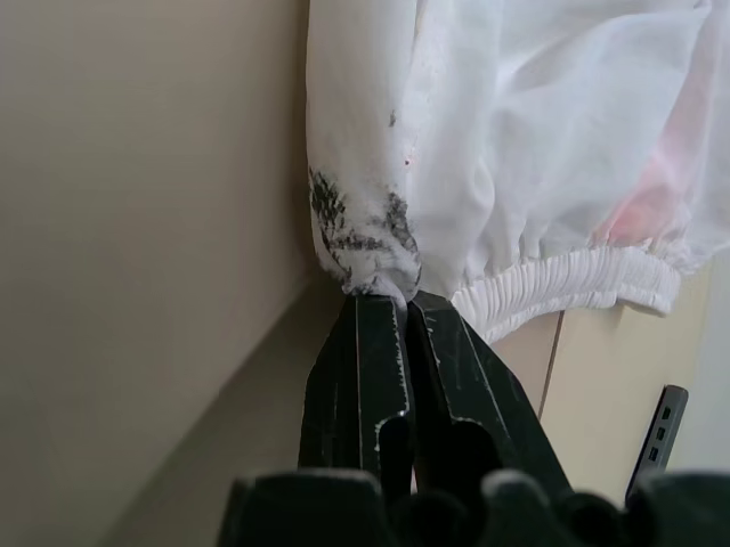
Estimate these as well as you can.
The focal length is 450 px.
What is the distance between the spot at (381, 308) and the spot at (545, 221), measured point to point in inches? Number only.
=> 2.5
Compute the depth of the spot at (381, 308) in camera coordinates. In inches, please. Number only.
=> 2.9
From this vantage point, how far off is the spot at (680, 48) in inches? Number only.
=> 5.0
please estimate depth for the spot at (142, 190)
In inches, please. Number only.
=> 2.6
